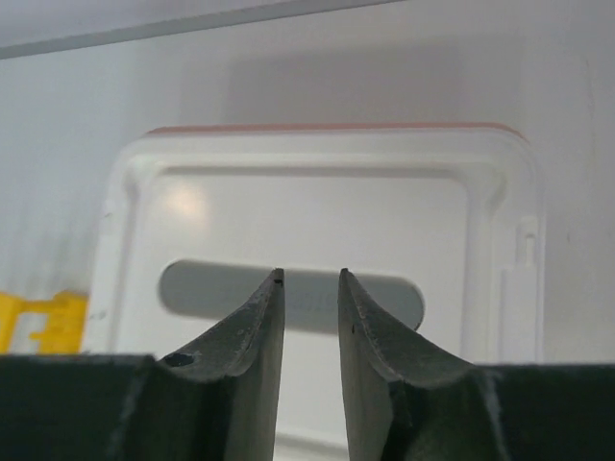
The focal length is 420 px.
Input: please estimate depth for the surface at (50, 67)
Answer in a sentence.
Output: Its depth is about 56.8 cm.
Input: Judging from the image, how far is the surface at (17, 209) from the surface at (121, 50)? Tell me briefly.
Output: roughly 24.4 cm
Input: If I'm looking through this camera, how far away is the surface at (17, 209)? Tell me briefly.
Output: Maybe 53.3 cm.
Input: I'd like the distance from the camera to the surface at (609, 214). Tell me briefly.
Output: About 34.5 cm.
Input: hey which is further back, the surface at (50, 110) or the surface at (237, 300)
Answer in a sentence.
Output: The surface at (50, 110) is the farther one.
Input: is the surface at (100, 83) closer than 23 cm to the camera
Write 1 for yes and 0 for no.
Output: 0
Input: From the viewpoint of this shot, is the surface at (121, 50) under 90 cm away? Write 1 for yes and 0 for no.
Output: 1
